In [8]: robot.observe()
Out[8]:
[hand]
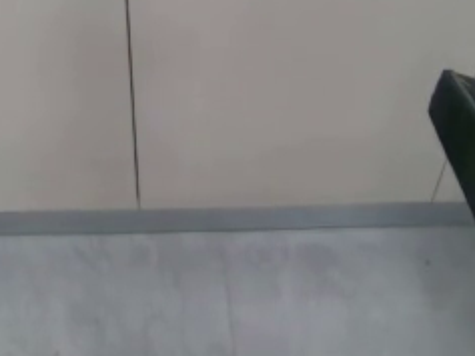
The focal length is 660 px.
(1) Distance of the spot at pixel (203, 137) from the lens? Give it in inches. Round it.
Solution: Maybe 34 inches.
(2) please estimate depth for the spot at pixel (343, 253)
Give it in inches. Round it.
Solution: Estimated at 43 inches.
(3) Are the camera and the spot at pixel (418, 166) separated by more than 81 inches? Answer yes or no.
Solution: no
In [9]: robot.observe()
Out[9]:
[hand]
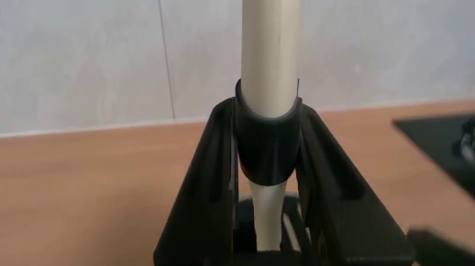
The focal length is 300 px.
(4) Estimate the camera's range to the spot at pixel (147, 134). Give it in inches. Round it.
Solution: Around 25 inches.
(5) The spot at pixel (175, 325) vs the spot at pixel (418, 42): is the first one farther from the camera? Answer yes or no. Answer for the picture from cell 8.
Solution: yes
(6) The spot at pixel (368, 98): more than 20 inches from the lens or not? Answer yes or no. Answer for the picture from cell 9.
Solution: yes
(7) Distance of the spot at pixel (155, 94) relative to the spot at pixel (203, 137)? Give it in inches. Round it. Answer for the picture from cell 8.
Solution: About 4 inches, straight-line.
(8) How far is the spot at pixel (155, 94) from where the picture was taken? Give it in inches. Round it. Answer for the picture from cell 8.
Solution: Its depth is about 31 inches.
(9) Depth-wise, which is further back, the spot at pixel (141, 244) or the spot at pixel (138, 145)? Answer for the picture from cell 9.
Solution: Probably the spot at pixel (138, 145).
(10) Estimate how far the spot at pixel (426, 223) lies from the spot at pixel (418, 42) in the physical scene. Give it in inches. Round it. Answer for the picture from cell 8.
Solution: Just about 17 inches.
